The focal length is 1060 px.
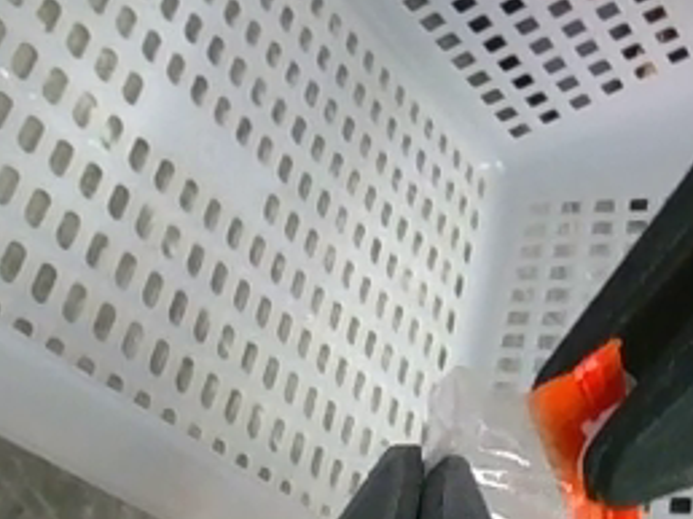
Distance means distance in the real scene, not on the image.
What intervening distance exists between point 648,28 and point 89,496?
9.96 inches

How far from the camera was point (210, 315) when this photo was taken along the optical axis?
306 millimetres

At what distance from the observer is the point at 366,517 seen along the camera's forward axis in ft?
0.367

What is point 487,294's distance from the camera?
40.8cm

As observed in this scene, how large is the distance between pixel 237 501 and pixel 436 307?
0.224 meters

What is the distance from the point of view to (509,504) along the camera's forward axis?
0.142 metres

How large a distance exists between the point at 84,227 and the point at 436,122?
0.558 feet

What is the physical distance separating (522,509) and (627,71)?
288 mm

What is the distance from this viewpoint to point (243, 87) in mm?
332

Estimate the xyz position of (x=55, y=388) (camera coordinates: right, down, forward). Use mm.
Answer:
(-39, 18, 148)

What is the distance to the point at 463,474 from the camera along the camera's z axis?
0.423 ft

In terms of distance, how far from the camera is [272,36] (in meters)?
0.347

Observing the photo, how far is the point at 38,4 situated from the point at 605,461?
0.671 feet

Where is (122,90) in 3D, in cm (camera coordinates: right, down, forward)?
(-5.9, -4.5, 29.6)

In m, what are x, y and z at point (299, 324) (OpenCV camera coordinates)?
(-0.014, 0.020, 0.331)

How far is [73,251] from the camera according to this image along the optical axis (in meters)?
0.276

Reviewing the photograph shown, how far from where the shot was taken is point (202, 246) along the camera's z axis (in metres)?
0.308
